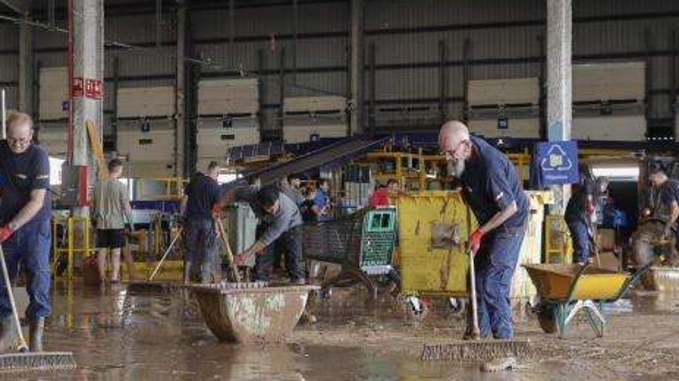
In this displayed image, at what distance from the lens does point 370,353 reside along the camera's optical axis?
8463 millimetres

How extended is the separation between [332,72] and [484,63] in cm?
453

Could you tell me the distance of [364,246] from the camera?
448 inches

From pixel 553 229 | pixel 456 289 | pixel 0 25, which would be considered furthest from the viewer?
pixel 0 25

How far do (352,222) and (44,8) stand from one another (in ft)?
88.0

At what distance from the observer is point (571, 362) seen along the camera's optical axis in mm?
7932

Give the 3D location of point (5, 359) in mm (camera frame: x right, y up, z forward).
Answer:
(-2145, -1087, 7296)

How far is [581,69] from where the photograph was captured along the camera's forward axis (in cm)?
3079

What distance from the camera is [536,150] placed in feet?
57.1

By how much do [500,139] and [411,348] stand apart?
16.3m

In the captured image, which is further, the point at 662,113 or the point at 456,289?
the point at 662,113

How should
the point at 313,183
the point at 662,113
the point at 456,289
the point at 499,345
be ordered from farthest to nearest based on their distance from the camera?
the point at 662,113 > the point at 313,183 > the point at 456,289 > the point at 499,345

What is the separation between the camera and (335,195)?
22.0m

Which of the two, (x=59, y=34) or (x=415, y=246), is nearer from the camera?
(x=415, y=246)

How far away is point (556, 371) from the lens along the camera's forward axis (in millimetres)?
7480

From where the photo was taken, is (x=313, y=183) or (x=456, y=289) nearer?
(x=456, y=289)

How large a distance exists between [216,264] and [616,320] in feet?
16.6

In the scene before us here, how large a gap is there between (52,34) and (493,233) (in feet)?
98.1

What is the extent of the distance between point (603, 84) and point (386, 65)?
20.5 feet

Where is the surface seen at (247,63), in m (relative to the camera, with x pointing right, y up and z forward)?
(-2.78, 3.81, 34.20)

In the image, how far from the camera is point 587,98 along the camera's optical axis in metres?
30.7

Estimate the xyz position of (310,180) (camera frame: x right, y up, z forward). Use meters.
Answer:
(-0.56, 0.18, 21.85)

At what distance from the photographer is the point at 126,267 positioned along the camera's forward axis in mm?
18083
